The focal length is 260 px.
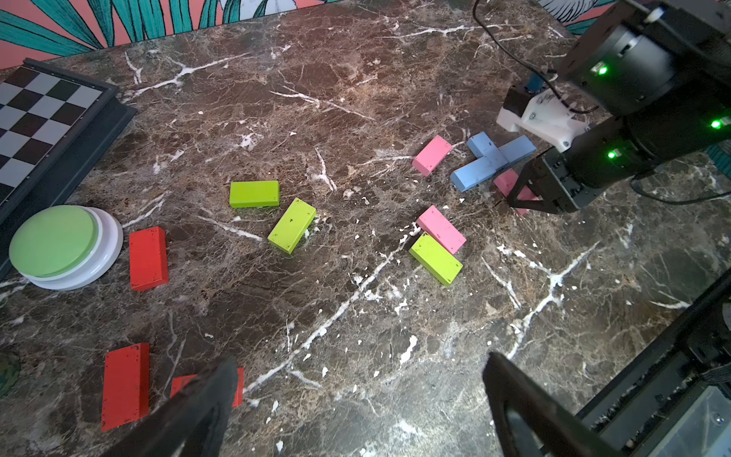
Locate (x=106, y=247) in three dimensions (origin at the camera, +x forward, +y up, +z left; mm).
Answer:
(276, -26, 272)

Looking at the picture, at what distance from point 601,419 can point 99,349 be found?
53.4 centimetres

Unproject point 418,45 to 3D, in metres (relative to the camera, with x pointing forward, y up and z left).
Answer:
(0.487, 0.315, -0.114)

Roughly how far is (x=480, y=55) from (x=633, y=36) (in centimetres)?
36.8

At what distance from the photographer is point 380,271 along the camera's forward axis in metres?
0.316

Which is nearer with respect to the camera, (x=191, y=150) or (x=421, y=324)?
(x=421, y=324)

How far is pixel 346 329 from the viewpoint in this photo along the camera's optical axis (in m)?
0.287

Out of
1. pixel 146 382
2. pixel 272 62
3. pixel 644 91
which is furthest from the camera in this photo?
pixel 272 62

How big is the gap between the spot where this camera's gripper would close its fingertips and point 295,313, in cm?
21.0

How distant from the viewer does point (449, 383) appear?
27.8 cm

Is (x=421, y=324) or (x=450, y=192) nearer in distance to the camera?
(x=421, y=324)

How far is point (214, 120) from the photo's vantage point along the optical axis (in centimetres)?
37.3

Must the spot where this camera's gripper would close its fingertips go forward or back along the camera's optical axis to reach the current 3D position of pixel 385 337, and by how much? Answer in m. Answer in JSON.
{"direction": "forward", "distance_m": 0.193}

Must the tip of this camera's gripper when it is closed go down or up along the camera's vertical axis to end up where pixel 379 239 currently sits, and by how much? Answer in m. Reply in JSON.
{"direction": "up", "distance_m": 0.029}

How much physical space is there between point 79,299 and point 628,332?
2.092 feet

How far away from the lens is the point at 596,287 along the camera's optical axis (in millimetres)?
338

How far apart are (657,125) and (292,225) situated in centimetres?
34.6

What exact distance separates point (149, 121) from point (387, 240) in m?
0.370

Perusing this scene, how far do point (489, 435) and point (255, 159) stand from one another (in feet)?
1.349

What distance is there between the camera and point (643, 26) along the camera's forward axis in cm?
17.6

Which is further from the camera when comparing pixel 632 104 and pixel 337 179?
pixel 337 179

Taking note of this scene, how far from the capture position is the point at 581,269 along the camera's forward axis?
347 mm

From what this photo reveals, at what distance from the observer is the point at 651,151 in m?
0.216

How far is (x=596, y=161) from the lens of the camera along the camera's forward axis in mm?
249

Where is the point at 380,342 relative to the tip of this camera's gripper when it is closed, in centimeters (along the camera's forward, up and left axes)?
(19.1, -7.6, -2.3)

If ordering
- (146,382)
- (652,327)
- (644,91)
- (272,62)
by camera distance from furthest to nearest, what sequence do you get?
(272,62) → (652,327) → (146,382) → (644,91)

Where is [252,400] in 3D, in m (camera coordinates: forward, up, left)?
(0.253, -0.166, 0.106)
